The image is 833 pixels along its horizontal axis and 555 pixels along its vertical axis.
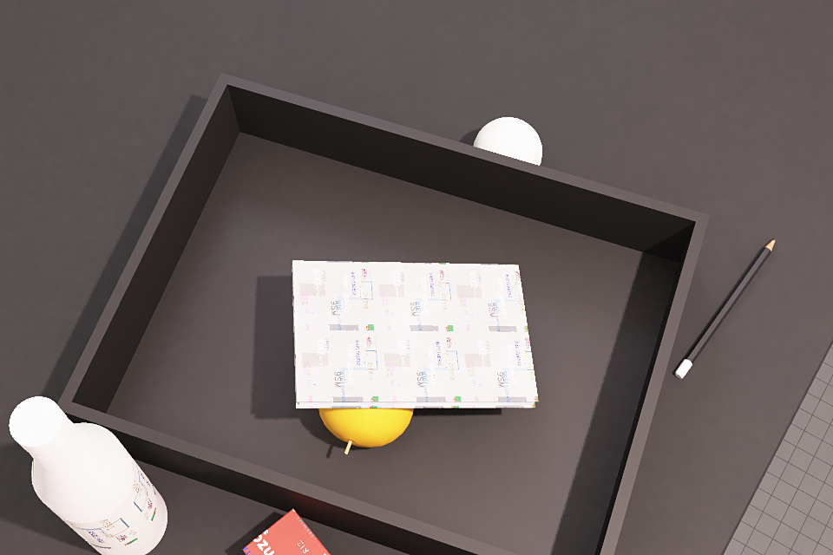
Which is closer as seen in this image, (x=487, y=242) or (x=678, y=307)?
(x=678, y=307)

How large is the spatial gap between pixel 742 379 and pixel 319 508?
0.34 m

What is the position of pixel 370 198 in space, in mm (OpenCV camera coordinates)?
(-38, -66, 1028)

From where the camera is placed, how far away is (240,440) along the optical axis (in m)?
0.94

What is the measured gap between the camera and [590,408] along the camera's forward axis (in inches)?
37.31

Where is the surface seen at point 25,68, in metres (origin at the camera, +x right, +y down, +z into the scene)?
(-0.343, -0.184, 1.092)

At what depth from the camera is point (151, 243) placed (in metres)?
0.94

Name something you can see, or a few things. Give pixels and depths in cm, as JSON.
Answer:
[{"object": "book", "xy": [410, 336], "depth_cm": 89.8}]

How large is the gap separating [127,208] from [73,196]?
0.156ft

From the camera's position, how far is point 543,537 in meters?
0.91

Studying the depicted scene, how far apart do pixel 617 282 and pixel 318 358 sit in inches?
10.35

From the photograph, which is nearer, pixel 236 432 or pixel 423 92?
pixel 236 432

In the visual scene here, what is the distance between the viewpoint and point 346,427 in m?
0.89

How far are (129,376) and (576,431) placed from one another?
0.35 metres

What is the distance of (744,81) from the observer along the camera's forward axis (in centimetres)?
107.4

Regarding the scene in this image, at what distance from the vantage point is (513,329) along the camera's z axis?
0.92m

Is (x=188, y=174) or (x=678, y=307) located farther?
(x=188, y=174)

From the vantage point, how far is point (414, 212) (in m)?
1.02
